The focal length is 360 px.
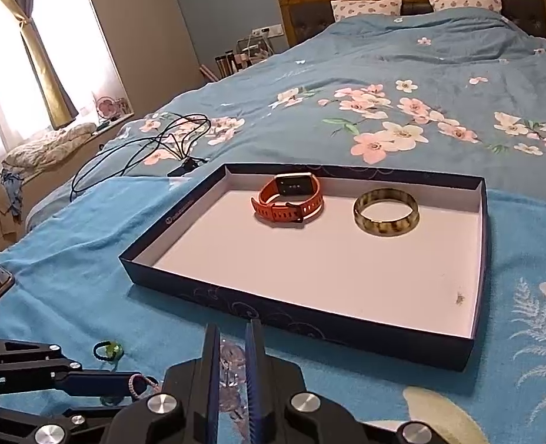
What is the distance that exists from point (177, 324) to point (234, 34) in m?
2.806

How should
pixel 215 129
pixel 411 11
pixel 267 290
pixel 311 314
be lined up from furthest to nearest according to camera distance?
1. pixel 411 11
2. pixel 215 129
3. pixel 267 290
4. pixel 311 314

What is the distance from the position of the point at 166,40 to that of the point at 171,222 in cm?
274.5

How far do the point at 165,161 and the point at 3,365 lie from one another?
2.577 ft

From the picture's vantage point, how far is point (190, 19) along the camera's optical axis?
2.664 m

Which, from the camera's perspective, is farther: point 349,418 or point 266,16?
point 266,16

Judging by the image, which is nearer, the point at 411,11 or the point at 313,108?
the point at 313,108

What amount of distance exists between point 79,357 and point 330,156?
18.64 inches

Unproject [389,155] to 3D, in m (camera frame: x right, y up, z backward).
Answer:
(0.189, 0.108, -0.557)

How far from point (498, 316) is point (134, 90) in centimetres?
271.4

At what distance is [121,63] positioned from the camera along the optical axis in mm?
2288

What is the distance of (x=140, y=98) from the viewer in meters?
2.485

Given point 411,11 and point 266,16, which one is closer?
point 411,11

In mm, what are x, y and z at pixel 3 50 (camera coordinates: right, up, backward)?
(-1824, 1259, -1801)

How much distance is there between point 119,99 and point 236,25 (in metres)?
1.070

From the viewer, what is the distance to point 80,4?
1994 mm

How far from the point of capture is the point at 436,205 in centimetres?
32.6

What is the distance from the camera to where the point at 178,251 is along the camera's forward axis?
0.361m

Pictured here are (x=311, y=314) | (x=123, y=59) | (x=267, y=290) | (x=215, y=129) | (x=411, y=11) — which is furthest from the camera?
(x=123, y=59)

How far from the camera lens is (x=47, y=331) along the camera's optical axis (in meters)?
0.291

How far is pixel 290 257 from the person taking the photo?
1.030 feet

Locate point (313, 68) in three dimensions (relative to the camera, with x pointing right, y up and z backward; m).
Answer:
(0.146, 0.513, -1.129)

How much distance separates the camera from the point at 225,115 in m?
1.122
